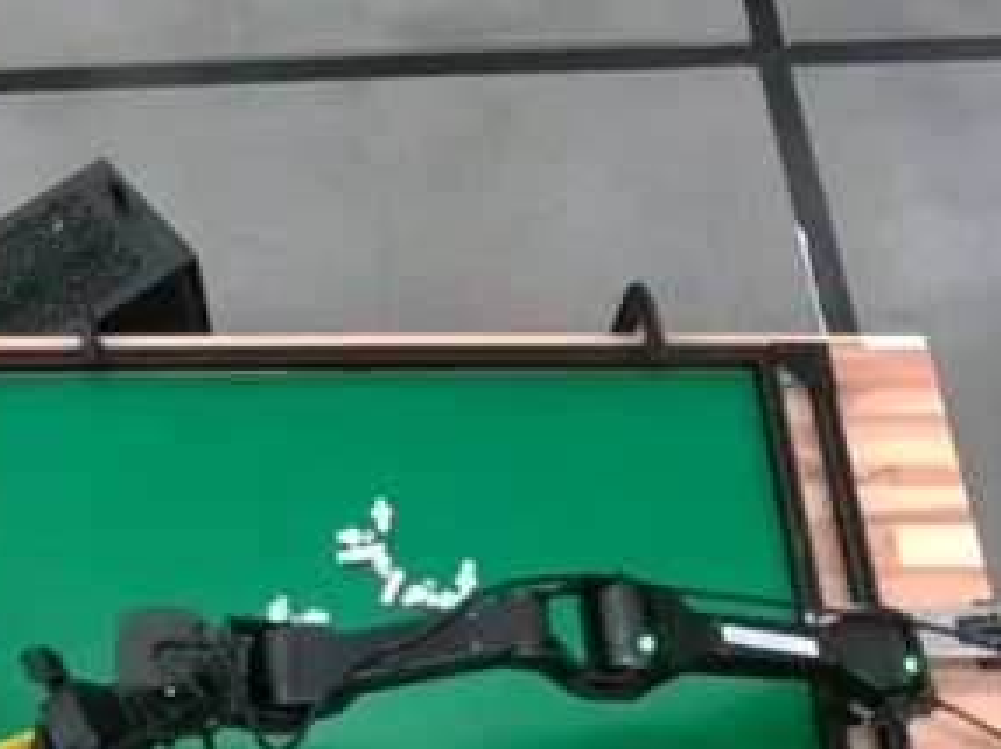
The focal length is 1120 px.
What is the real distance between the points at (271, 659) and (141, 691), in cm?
9.7
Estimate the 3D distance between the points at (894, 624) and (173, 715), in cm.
59.3
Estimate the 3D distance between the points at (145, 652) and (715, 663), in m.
0.426
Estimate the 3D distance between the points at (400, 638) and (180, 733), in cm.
17.9
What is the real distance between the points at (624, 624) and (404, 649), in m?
0.160
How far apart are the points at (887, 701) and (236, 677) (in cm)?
53.2
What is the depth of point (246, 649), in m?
0.810
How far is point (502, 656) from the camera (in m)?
0.788
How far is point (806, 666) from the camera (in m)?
0.872
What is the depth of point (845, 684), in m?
0.905
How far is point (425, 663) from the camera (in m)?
0.792
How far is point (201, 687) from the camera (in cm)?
76.3
